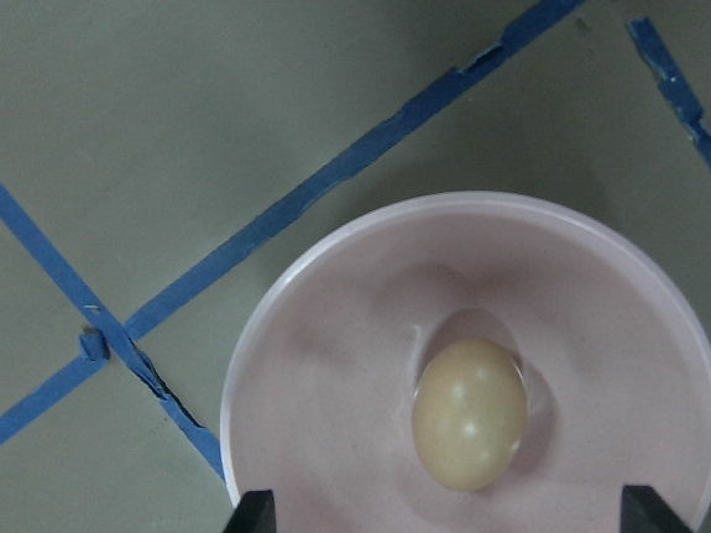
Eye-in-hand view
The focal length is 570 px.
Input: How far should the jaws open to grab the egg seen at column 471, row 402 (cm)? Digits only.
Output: 4.3
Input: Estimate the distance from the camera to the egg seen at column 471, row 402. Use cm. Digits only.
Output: 20.7
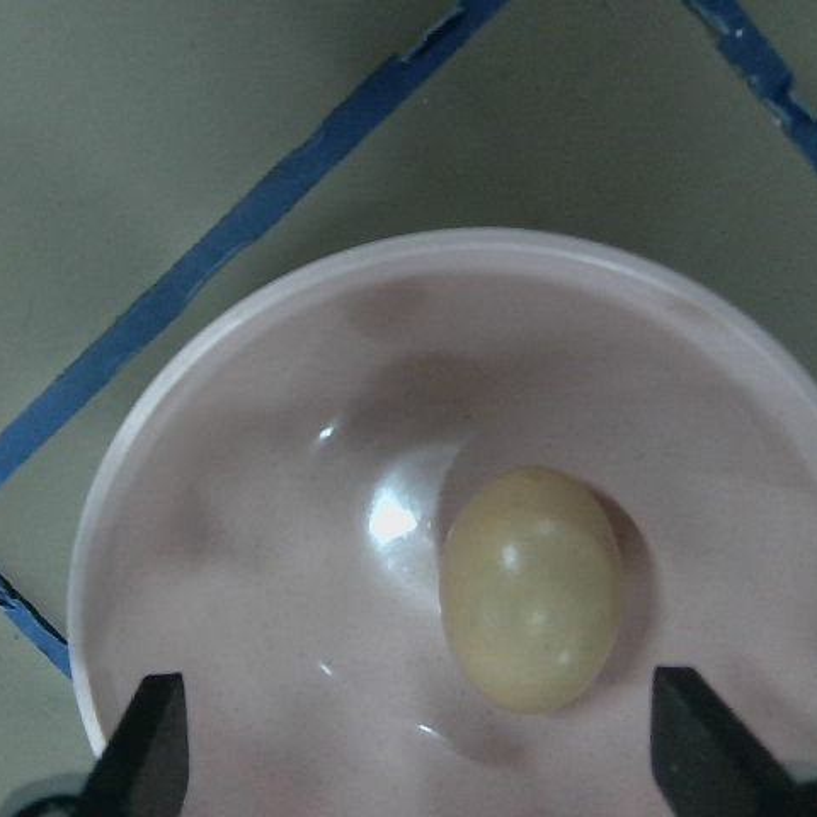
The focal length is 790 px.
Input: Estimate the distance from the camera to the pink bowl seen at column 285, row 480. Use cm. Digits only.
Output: 19.4
